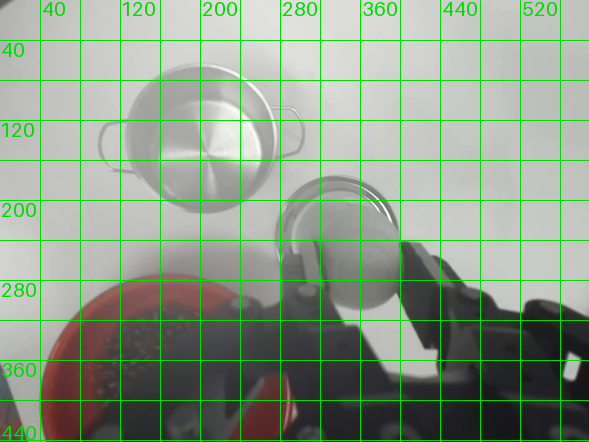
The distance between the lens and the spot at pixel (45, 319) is 0.338 meters.
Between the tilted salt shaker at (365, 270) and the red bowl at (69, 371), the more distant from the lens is the red bowl.
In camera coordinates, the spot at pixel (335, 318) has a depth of 0.116 meters.
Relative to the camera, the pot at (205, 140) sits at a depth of 0.346 meters.
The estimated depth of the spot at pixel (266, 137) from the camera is 0.330 meters.
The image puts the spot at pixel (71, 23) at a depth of 0.338 meters.
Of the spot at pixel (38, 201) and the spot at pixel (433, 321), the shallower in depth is the spot at pixel (433, 321).
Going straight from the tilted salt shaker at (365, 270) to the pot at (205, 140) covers 0.225 meters.
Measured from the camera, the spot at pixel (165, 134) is 0.338 meters away.
